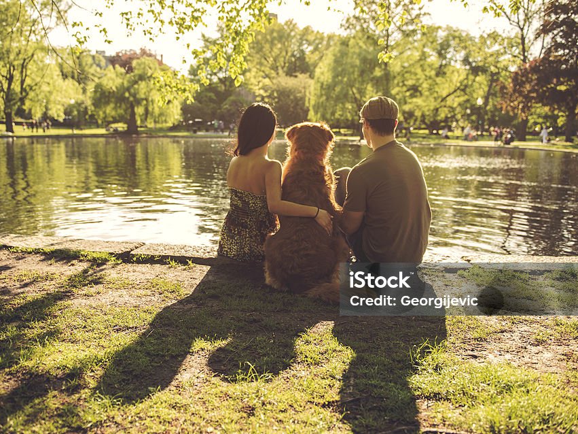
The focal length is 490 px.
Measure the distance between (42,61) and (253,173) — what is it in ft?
140

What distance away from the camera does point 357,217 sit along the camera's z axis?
4400 mm

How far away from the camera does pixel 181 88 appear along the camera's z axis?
342 inches

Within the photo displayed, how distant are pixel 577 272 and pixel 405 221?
227 centimetres

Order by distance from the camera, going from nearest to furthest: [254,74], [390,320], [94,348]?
[94,348] → [390,320] → [254,74]

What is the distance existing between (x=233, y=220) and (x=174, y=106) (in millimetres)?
43842

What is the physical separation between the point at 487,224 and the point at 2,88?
134 ft

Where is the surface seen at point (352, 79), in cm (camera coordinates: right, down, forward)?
(580, -1248, 4492)

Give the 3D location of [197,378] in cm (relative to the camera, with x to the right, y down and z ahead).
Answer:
(-54, 96, 289)

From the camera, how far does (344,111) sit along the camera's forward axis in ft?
158

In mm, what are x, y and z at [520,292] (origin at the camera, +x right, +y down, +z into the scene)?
(2124, 695, 4583)

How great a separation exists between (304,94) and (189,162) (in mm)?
40710

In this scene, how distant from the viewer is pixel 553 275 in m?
5.11

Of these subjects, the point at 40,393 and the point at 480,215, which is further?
the point at 480,215

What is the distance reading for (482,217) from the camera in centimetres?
1084

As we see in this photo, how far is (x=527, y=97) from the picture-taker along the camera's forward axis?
3926 cm

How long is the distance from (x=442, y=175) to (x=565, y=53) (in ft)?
86.7

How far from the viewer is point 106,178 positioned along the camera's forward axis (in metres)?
16.1

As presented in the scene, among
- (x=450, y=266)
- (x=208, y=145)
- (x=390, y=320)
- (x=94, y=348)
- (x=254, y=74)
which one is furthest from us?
(x=254, y=74)

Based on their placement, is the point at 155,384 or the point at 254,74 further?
the point at 254,74

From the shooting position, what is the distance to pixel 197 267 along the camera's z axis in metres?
5.25

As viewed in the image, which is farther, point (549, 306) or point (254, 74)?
point (254, 74)

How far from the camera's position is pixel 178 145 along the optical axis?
34710mm
